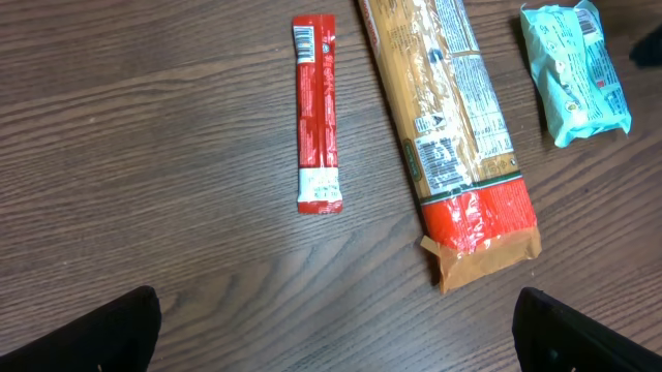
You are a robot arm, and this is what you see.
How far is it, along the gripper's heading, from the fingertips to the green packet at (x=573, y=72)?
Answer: Approx. 214 millimeters.
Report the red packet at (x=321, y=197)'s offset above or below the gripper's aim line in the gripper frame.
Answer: Down by 45 millimeters.
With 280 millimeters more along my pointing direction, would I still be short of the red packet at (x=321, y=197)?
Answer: No.
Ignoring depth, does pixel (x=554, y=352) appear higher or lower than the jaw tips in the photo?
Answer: Lower.
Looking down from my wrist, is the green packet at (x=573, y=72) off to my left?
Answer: No.
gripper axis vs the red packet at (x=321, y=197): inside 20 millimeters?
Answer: No.
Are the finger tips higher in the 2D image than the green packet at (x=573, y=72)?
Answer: No.
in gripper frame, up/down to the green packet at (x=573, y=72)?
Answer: Up by 37 millimeters.
